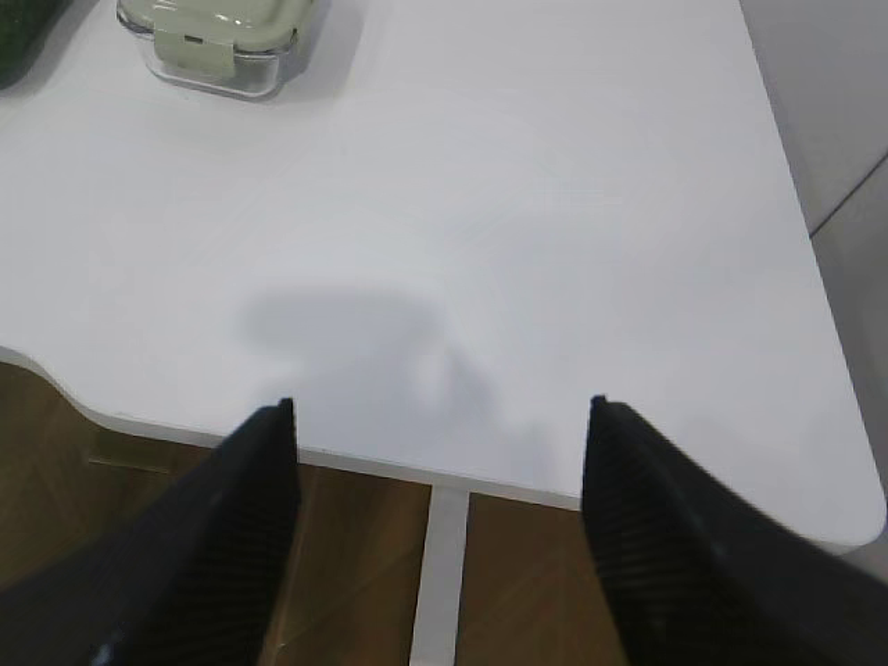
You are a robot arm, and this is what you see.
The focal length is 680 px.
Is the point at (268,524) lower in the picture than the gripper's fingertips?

Yes.

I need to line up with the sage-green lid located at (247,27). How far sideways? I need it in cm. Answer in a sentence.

Lining my fingers up with the sage-green lid located at (247,27) takes a sideways move of 10.4 centimeters left.

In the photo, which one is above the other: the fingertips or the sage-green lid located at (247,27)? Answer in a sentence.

In the photo, the sage-green lid located at (247,27) is above the fingertips.

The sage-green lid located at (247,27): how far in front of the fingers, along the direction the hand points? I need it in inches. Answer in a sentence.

The remaining forward travel before the fingers are even with the sage-green lid located at (247,27) is 12.9 inches.

